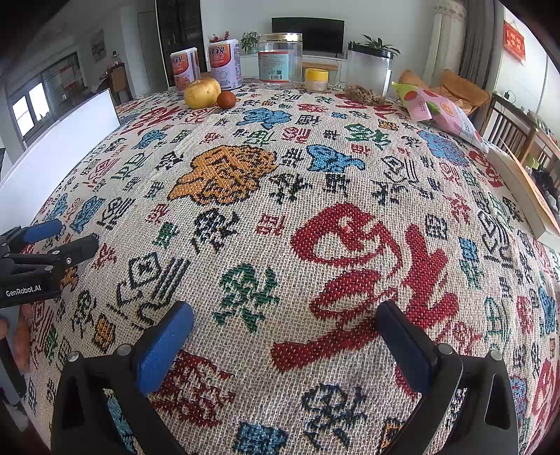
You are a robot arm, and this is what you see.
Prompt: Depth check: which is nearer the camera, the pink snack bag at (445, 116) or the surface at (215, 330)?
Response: I'd say the surface at (215, 330).

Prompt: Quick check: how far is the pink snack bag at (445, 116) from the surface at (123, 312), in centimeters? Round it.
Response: Somewhere around 48 cm.

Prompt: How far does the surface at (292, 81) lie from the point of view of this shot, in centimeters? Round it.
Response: Somewhere near 34 cm.

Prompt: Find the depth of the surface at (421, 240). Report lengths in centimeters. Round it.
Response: It's 14 cm away.

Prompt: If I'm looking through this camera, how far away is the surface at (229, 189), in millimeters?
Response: I'd say 168 mm.

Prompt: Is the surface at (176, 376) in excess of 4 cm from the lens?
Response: yes

